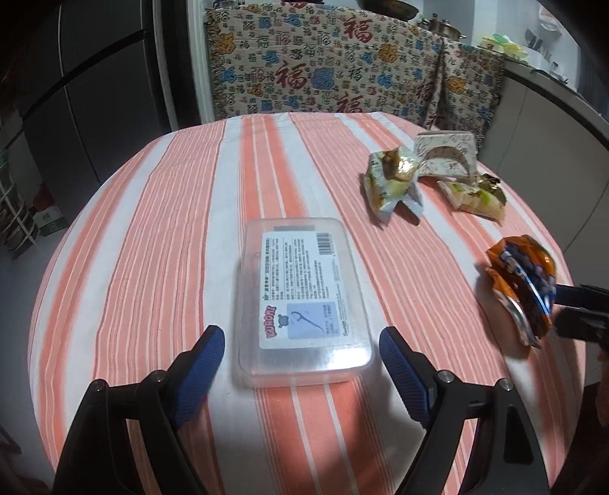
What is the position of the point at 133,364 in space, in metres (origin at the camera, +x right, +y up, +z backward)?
(-0.111, -0.065, -0.116)

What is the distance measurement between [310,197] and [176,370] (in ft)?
0.606

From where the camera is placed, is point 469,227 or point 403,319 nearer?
point 403,319

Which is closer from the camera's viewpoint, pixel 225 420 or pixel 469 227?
pixel 225 420

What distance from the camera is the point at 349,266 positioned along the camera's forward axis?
0.126 meters

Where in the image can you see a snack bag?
(522, 282)

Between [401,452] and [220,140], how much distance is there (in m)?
0.399

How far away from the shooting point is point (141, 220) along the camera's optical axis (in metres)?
0.196

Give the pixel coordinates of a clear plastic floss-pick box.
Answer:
(301, 301)

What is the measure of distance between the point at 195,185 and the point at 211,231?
83 mm

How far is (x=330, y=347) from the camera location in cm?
10.1

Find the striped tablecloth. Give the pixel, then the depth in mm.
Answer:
[160, 248], 175 mm

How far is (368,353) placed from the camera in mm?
100

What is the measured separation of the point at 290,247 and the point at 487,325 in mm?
161

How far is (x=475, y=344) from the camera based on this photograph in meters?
0.130

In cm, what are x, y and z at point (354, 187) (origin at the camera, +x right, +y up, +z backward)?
(5.4, 8.0, -23.0)

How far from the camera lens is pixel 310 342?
102 millimetres

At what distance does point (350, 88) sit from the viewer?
2.462 feet

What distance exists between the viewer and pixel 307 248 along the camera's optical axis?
13.2 centimetres

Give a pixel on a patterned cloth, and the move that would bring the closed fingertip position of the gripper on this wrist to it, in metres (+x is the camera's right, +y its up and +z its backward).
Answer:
(343, 65), offset (0.158, 0.810, -0.529)

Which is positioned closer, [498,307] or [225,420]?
[225,420]
